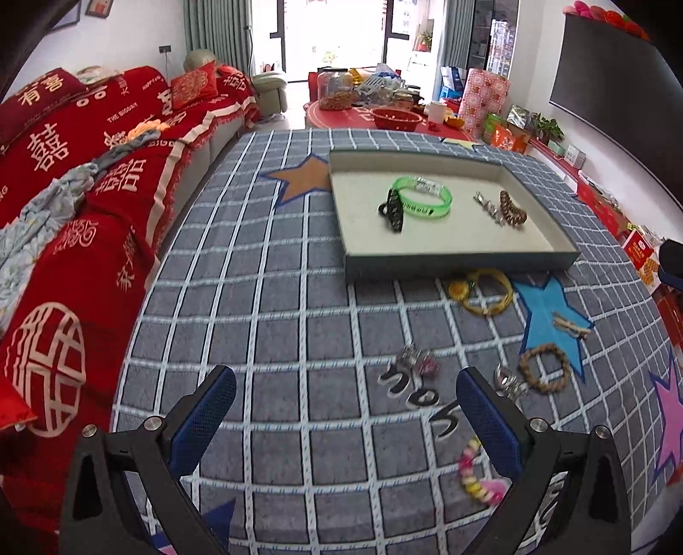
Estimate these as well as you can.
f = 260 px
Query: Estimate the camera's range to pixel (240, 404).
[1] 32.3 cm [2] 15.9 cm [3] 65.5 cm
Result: [2] 15.9 cm
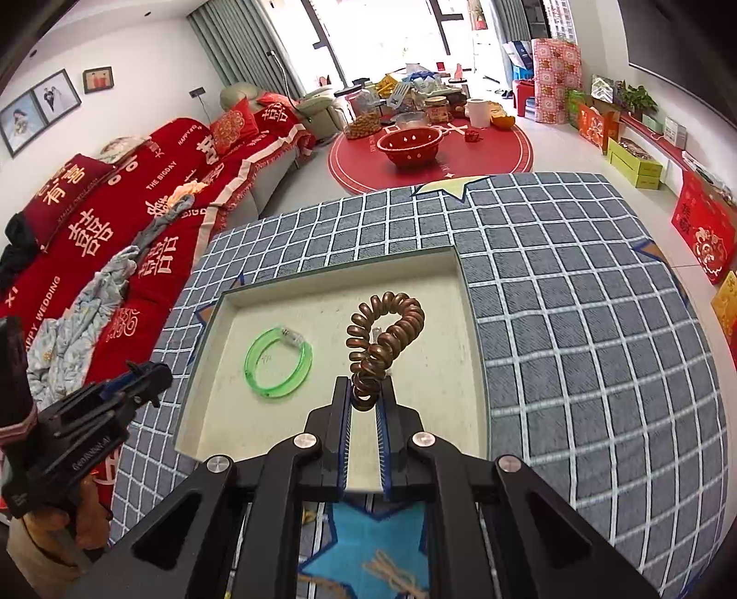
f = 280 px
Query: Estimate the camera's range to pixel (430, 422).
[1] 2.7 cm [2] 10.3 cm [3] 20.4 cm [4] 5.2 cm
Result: [3] 20.4 cm
